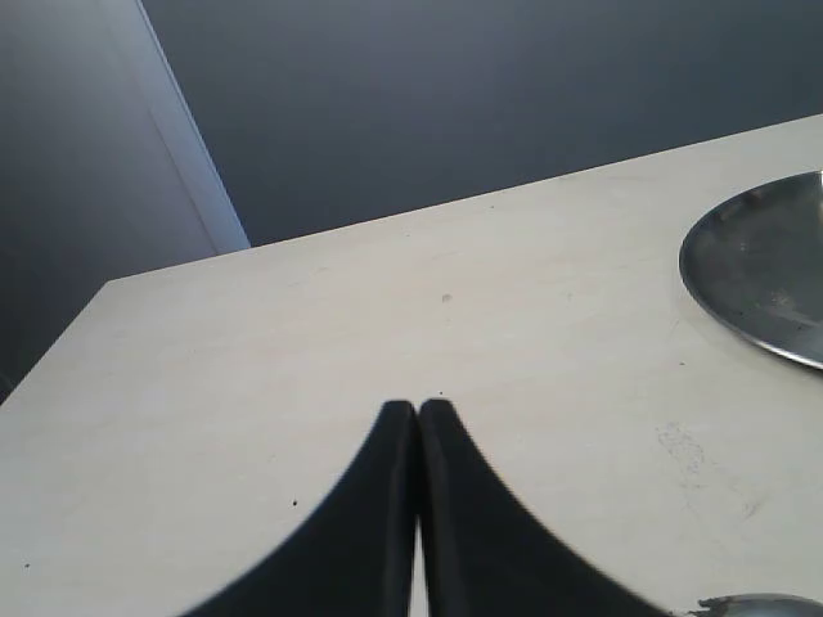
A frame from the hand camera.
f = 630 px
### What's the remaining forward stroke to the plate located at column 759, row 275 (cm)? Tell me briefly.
Estimated 31.9 centimetres.

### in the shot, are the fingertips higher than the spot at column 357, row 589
Yes.

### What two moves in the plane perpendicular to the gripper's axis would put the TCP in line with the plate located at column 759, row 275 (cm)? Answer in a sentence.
Move 24.3 centimetres to the right and 8.2 centimetres down.

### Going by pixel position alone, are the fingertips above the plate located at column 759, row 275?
No.

